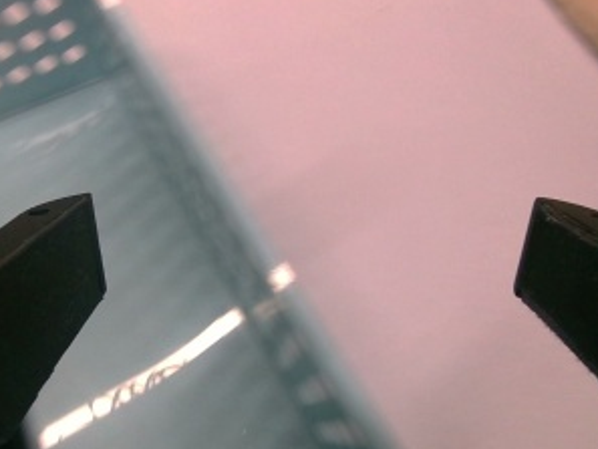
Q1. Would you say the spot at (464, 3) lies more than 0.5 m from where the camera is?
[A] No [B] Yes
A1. [A]

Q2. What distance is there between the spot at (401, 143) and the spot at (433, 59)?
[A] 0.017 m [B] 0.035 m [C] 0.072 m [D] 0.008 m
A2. [C]

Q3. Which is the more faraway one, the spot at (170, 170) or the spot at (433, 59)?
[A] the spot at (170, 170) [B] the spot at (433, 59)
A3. [B]

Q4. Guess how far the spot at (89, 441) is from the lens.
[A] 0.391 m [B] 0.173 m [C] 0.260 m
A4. [B]

